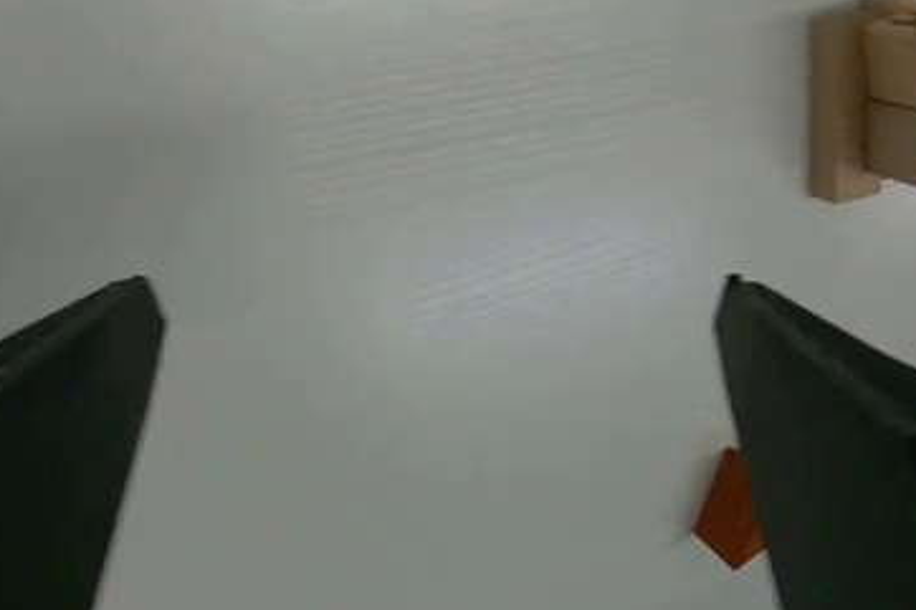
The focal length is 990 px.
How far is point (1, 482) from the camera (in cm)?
10.2
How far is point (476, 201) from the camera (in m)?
0.349
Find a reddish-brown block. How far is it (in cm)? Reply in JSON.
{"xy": [730, 525], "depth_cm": 41.1}
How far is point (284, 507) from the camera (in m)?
0.348
